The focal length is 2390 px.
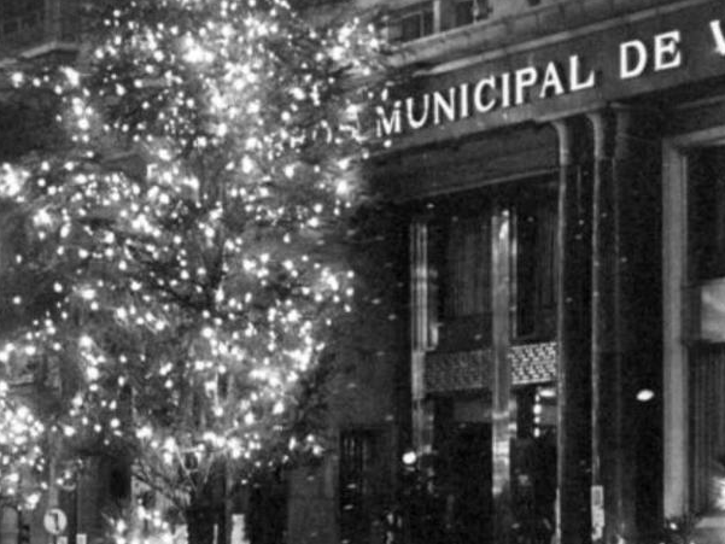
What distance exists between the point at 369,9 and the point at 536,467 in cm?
864

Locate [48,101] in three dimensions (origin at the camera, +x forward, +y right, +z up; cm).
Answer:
(4013, -529, 287)

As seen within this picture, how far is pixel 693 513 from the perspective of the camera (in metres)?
37.5

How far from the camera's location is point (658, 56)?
37692 mm

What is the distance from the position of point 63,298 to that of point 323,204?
5082 millimetres

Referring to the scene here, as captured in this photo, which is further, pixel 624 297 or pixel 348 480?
pixel 348 480

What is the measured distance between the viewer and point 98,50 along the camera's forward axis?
126ft

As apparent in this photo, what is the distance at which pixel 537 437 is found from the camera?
42.5 meters

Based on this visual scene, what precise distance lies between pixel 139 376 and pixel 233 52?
17.8 feet

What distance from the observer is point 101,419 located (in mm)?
39137

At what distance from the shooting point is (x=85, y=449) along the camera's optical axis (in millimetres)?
40184

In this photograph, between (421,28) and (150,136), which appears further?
(421,28)

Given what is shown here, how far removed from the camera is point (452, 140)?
42.4m

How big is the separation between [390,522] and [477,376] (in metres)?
3.52

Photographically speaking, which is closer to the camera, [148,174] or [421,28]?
[148,174]

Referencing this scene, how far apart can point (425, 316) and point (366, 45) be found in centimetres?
645

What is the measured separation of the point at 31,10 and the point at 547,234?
82.9ft

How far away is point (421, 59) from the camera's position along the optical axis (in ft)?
139

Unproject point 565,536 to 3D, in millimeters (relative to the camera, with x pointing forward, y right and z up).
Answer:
(39194, 3309, -4318)

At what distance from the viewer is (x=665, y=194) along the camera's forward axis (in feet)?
128

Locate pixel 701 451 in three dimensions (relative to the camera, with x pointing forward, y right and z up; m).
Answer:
(38.37, 5.41, -2.87)
